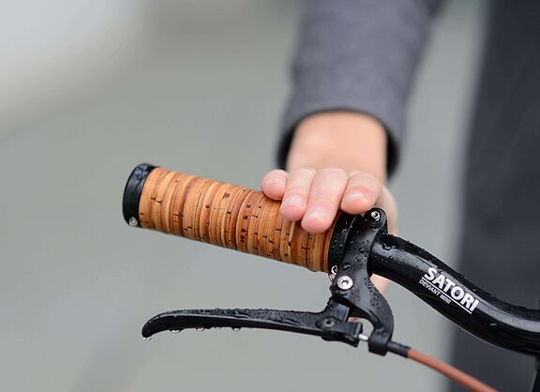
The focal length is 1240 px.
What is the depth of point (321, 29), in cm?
91.1
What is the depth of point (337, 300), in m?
0.620
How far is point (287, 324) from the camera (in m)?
0.603
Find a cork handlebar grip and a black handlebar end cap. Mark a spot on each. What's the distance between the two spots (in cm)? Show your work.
Cork handlebar grip: pixel (222, 217), depth ≈ 68.0 cm
Black handlebar end cap: pixel (135, 193), depth ≈ 68.1 cm
Difference in the image plane ≈ 5.0 cm
Depth difference = 68.1 - 68.0 = 0.1 cm
Straight-line distance = sqrt(difference in the image plane^2 + depth difference^2) = sqrt(5.0^2 + 0.1^2) = 5.0 cm
